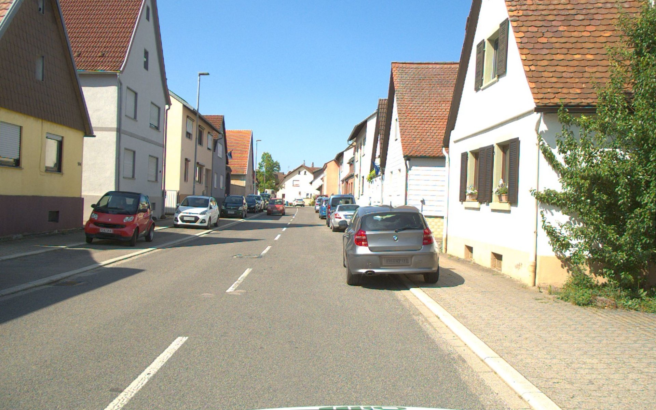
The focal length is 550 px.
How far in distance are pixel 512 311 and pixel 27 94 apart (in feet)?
51.4

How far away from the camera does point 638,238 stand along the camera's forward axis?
29.4 ft

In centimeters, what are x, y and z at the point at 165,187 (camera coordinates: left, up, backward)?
(1128, 91, -3716)

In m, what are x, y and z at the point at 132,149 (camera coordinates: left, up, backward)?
(9.71, 2.42, -26.70)

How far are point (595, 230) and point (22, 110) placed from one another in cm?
1595

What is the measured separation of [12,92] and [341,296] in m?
12.6

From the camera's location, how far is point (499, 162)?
500 inches

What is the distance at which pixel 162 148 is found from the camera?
32245 millimetres

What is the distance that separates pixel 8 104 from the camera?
1587cm

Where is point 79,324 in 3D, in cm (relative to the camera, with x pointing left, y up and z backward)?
(315, -145, -684)

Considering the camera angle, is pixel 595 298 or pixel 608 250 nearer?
pixel 595 298

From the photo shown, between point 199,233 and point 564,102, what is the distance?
17574mm

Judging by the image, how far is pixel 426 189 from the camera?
2308cm

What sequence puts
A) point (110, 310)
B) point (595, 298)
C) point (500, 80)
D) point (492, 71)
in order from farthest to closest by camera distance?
point (492, 71) → point (500, 80) → point (595, 298) → point (110, 310)

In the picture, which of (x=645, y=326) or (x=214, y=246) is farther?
(x=214, y=246)

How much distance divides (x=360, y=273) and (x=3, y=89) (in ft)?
39.3

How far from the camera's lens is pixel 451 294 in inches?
358

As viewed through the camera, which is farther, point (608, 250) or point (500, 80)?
point (500, 80)

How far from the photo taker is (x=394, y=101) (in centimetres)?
2821

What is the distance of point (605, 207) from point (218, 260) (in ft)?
29.3

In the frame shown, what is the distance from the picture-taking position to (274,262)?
1377 centimetres

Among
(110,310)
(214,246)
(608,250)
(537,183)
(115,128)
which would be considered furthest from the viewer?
(115,128)

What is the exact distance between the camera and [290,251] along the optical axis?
54.1ft
